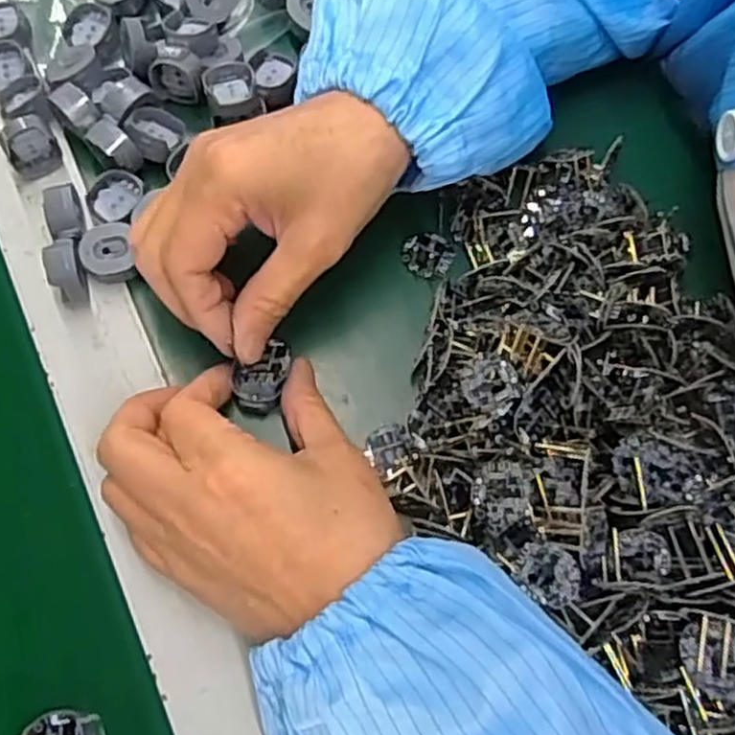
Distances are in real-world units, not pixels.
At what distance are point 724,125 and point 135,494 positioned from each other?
0.278 meters

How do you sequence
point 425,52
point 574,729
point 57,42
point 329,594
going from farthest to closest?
point 57,42 → point 425,52 → point 329,594 → point 574,729

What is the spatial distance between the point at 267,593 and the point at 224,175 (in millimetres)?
153

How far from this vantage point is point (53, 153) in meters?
0.375

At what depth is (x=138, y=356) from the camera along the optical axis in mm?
347

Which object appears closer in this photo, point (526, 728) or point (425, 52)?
point (526, 728)

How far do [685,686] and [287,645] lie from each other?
0.480ft

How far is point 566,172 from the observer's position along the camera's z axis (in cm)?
37.6

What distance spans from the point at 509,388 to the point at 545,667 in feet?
0.373

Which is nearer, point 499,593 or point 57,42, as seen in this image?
point 499,593

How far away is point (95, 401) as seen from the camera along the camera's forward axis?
0.340 m

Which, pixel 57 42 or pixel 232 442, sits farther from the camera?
pixel 57 42

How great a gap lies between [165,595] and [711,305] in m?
0.271

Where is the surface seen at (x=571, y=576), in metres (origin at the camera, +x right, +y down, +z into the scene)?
(0.074, 0.077, 0.286)

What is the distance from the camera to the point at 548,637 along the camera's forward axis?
24.6 centimetres

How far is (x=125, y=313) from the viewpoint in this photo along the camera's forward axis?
0.353 metres

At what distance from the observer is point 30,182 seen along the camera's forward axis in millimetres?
372

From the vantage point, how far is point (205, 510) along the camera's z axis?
0.271 m

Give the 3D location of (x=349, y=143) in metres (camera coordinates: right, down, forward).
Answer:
(-0.007, -0.087, 0.292)

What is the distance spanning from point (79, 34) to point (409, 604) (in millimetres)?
337

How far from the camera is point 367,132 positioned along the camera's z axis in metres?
0.296

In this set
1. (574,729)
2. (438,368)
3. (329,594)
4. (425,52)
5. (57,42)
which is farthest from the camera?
(57,42)

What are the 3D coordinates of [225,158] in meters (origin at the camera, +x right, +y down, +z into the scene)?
(-0.053, -0.078, 0.280)
